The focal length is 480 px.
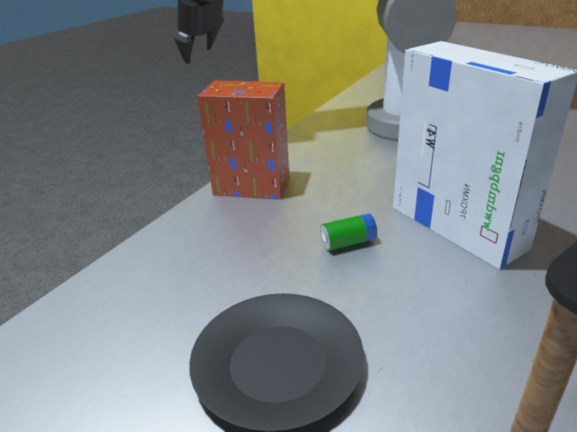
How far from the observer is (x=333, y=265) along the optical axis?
21.62 inches

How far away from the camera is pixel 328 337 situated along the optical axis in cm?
44.5

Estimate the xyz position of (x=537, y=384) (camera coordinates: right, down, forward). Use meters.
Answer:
(0.140, 0.095, 0.265)

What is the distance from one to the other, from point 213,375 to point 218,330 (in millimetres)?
50

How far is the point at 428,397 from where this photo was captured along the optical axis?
0.395 metres

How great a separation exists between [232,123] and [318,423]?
394 mm

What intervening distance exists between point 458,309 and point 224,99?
1.239ft

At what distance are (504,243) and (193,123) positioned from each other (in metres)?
2.307

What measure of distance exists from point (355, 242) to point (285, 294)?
12.5 cm

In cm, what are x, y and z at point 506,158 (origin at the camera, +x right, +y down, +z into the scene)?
(21.7, -5.8, 47.2)

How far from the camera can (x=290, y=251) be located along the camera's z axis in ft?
1.889

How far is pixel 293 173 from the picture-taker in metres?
0.747

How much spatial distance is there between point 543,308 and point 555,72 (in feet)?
0.753

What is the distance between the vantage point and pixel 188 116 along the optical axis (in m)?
2.730

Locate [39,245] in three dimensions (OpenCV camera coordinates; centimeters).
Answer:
(-87.4, 10.4, 170.4)

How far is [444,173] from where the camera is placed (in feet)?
1.797

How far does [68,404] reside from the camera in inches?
16.16

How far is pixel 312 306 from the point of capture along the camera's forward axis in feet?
1.553
